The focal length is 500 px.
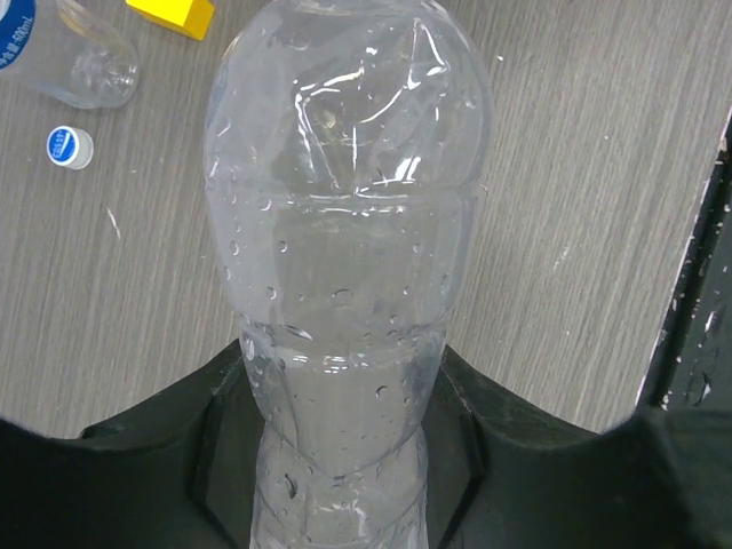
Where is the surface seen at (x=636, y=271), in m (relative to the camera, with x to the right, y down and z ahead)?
(0.154, -0.002, 0.287)

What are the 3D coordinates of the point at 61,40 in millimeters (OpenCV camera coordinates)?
(-180, -138, 283)

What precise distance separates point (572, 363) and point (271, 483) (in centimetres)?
24.4

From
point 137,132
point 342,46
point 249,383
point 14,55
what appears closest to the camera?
point 342,46

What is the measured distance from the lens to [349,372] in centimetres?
8.8

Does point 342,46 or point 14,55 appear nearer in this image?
point 342,46

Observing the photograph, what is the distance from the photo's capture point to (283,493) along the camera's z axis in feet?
0.320

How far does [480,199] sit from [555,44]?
9.9 centimetres

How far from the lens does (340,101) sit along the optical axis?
81 mm

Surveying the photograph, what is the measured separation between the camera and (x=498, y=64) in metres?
0.300

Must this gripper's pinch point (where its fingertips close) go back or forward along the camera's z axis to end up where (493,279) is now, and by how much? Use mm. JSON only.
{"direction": "forward", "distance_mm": 156}

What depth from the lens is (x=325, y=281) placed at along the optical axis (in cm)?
8.4

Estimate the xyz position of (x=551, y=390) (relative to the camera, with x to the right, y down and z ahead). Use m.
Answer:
(0.111, 0.070, 0.299)

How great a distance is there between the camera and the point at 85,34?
30.0cm

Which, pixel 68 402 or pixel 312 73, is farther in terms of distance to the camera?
pixel 68 402

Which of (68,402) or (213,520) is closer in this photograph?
(213,520)

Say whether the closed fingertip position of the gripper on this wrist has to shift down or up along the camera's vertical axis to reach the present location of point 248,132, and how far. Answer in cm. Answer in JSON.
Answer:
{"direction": "up", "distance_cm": 4.2}

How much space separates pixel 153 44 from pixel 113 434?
1.190 feet

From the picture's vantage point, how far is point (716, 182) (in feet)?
0.908

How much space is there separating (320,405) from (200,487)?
25mm

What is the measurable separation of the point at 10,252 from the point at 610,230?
44.1cm

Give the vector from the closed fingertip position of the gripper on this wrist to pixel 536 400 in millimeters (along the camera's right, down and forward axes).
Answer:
(112, 58, 153)

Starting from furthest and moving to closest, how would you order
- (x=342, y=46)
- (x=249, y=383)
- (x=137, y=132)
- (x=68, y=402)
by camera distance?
(x=68, y=402) → (x=137, y=132) → (x=249, y=383) → (x=342, y=46)

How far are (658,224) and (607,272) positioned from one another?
0.038 meters

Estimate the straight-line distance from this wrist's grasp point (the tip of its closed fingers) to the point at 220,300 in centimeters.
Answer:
22.0

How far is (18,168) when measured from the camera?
0.383m

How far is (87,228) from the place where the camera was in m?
0.370
